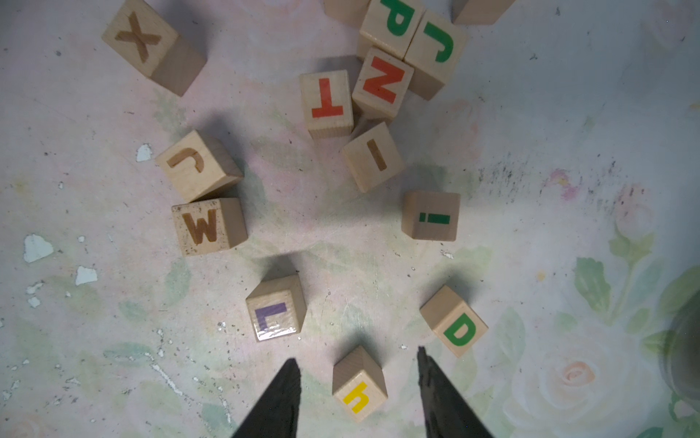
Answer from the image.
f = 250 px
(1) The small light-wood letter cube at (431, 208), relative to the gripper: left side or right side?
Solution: Right.
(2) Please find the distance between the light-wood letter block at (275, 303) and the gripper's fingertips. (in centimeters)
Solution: About 8.2cm.
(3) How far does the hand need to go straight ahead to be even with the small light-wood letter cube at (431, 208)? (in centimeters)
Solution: About 8.4cm.
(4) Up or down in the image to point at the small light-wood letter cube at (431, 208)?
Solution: Up.
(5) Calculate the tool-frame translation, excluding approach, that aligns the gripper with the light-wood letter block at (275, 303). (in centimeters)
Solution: Left 5.1cm; down 2.6cm.
